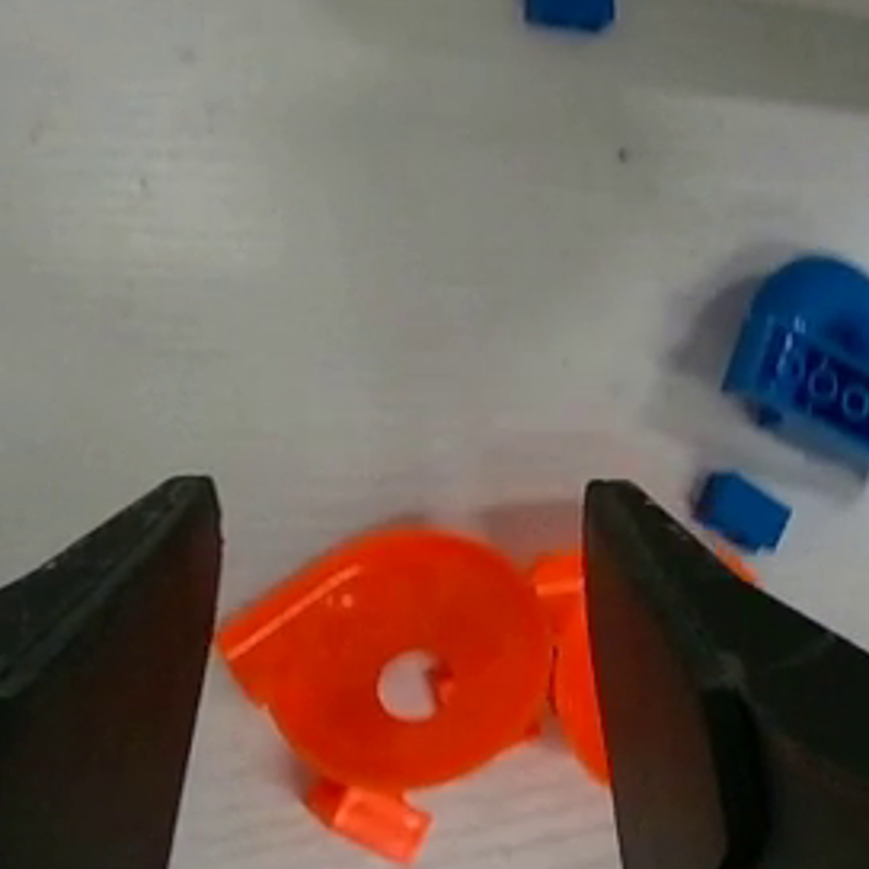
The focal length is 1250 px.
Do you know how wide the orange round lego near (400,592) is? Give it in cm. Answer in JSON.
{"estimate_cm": 4.8}
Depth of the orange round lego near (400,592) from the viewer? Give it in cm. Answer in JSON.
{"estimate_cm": 21.6}
